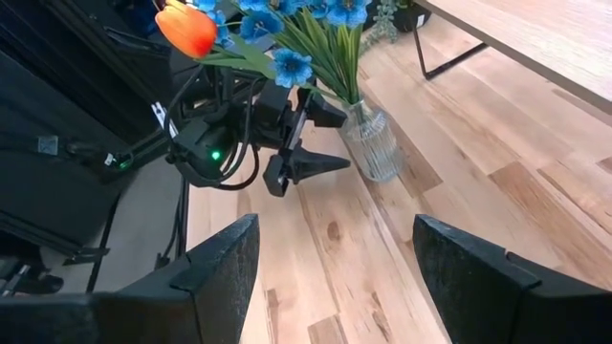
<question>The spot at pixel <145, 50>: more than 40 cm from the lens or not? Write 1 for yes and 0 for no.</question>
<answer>1</answer>
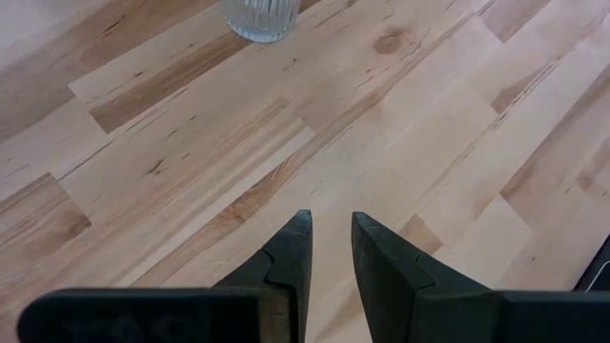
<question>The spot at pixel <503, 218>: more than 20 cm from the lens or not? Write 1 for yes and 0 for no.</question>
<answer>1</answer>
